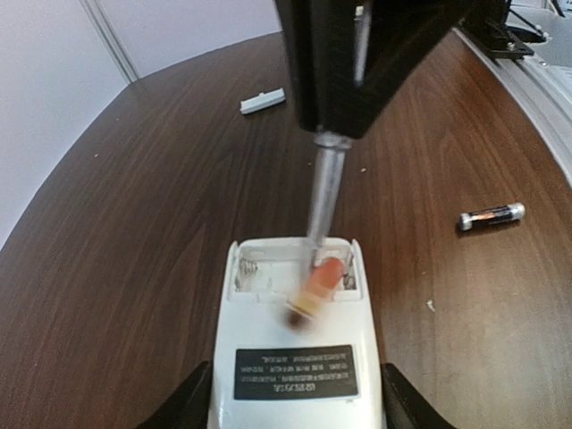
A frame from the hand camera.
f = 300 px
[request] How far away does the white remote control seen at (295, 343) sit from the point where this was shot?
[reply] roughly 8.9cm
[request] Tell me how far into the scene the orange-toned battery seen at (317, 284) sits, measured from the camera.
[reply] roughly 10.7cm
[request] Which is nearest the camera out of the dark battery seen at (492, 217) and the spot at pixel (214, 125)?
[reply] the dark battery seen at (492, 217)
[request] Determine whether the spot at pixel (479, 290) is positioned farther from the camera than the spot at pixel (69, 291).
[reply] no
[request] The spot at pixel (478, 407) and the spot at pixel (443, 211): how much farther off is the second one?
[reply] roughly 6.9cm
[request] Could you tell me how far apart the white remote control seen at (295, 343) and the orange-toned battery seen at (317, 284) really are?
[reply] roughly 2.5cm
